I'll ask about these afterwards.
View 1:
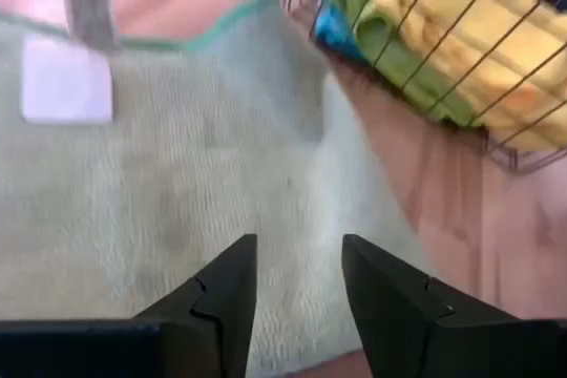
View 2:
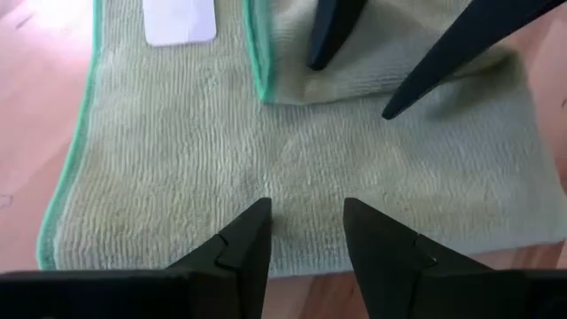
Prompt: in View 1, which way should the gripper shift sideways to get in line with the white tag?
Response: Left.

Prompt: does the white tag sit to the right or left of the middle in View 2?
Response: Left.

